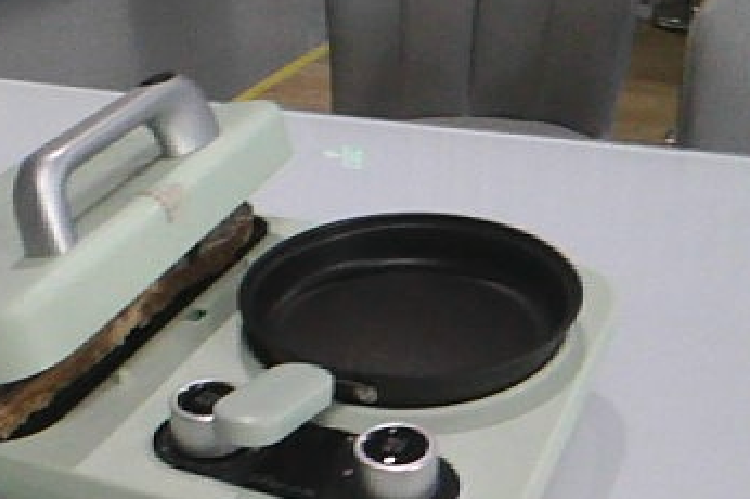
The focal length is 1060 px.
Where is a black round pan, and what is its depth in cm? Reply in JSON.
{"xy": [425, 311], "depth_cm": 53.9}
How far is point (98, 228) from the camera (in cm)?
46.8
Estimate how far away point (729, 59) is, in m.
1.143
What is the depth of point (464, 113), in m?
1.805
